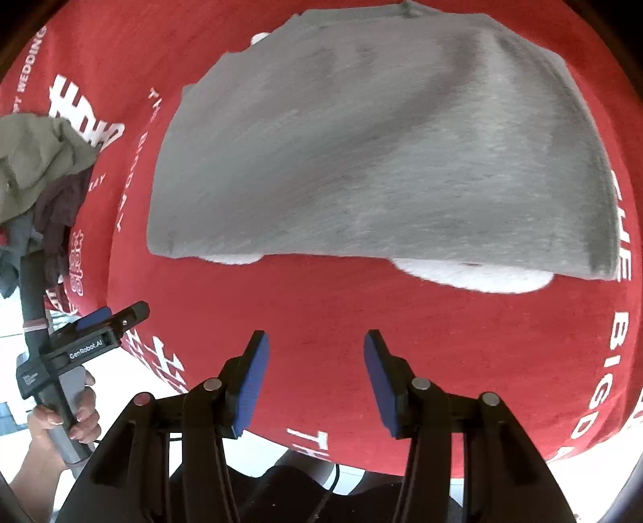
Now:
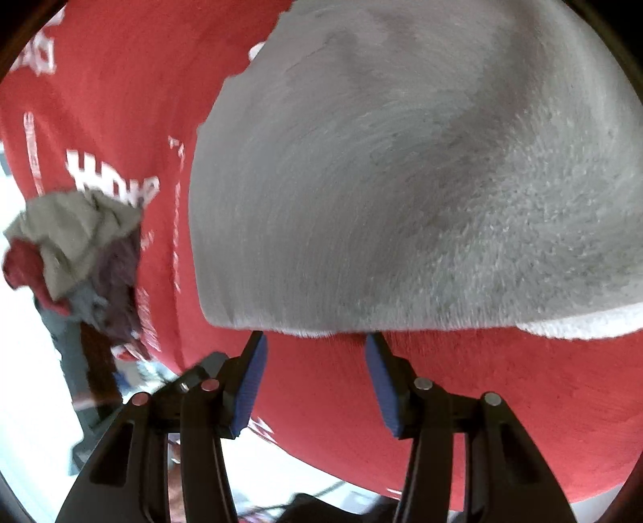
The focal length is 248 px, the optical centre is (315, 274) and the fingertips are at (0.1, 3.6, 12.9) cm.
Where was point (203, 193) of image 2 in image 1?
[175, 144]
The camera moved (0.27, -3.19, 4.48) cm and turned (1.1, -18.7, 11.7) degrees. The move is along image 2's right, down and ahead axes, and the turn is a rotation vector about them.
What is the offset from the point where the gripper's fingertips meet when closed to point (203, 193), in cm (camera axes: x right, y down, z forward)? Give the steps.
Match in image 1: (175, 144)
Lens distortion: too large to triangulate
Estimated depth: about 18.4 cm
Right of the camera: about -9.3 cm
Down from the camera: about -6.7 cm
From the fingertips = (right, down, depth) - fingertips = (-9.3, -6.7, 18.4) - (0.1, 3.6, 12.9) = (-9.4, -10.3, 5.5) cm
Between the fingers? no
